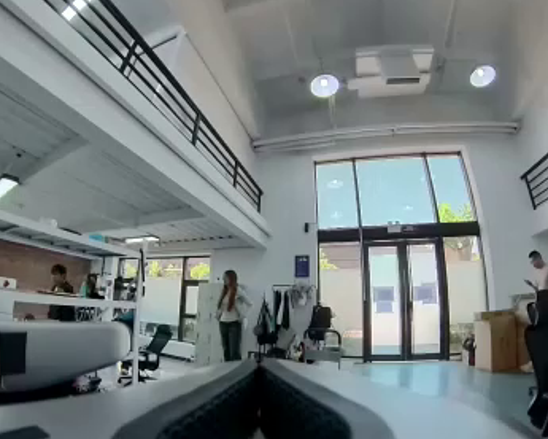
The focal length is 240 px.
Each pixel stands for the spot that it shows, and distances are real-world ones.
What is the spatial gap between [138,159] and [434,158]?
604.5cm

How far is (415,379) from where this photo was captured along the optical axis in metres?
3.02

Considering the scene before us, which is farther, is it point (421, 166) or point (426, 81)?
point (421, 166)

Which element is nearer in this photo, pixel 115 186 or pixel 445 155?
pixel 115 186

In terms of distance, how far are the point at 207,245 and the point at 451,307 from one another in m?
5.49

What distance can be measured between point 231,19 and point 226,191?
329.4 cm

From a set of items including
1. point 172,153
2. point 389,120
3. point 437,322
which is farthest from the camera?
point 389,120

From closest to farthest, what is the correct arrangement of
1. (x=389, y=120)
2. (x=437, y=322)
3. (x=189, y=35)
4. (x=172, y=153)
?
(x=172, y=153) → (x=189, y=35) → (x=437, y=322) → (x=389, y=120)

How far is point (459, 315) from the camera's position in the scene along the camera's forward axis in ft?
12.97

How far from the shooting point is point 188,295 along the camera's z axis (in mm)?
5579

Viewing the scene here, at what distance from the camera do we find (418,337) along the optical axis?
4.06 m

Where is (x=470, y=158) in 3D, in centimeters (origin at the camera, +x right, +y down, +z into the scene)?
(452.1, -147.7, 464.8)

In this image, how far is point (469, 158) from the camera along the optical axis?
4656mm

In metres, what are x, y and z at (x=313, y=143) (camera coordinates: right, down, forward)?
(0.906, -1.718, 5.345)

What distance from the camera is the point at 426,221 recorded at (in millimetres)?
4755

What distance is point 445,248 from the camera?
14.661 feet

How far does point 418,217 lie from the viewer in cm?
483.4

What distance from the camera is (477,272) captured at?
13.533ft

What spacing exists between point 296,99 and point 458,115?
3.85m

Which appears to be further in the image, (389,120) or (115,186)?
(389,120)

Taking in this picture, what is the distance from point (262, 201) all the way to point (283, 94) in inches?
101.81

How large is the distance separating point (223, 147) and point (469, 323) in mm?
5790

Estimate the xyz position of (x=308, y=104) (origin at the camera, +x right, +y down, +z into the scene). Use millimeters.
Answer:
(871, -2835, 5633)
